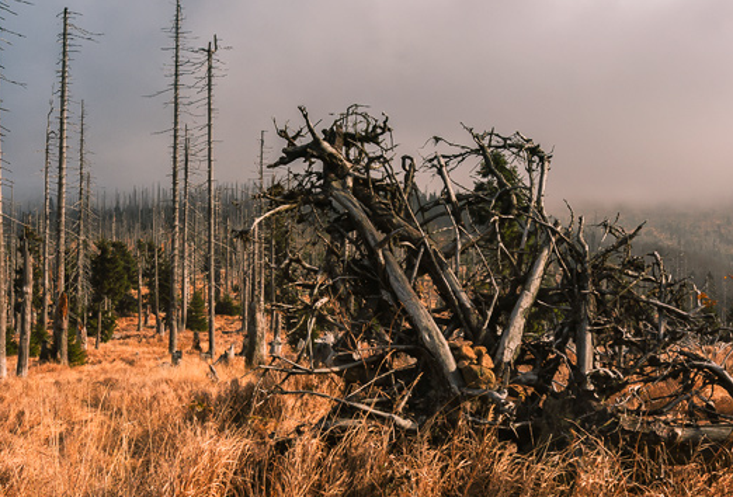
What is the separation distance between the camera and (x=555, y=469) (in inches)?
156

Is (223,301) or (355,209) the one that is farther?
(223,301)

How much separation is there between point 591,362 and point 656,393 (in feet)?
11.6

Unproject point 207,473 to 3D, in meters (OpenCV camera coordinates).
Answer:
(-0.85, 1.19, 3.47)

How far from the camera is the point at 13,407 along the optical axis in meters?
10.4

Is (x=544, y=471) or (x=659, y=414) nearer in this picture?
(x=544, y=471)

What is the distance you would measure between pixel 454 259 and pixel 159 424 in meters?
2.92

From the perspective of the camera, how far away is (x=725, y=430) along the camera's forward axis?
4440 mm

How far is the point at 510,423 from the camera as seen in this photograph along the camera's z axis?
460 cm

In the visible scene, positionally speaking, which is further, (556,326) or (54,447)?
(556,326)

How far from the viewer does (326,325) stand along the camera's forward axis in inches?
246

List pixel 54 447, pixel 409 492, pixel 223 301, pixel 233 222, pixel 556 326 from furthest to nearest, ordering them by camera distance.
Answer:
pixel 233 222 → pixel 223 301 → pixel 556 326 → pixel 54 447 → pixel 409 492

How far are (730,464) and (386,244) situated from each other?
7.92ft

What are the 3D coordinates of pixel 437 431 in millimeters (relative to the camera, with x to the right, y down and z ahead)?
(423, 1199, 4634)

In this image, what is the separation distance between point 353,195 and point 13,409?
320 inches

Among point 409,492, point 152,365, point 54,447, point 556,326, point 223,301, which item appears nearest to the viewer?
point 409,492

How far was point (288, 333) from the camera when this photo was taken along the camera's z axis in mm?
5285

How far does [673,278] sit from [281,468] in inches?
130

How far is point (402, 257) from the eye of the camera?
5.19 metres

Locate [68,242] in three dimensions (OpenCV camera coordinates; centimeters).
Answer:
(-2203, -39, 4612)

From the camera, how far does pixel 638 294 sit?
17.0 ft

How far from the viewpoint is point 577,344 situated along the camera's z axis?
4864 mm

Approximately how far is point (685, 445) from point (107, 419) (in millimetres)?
4801
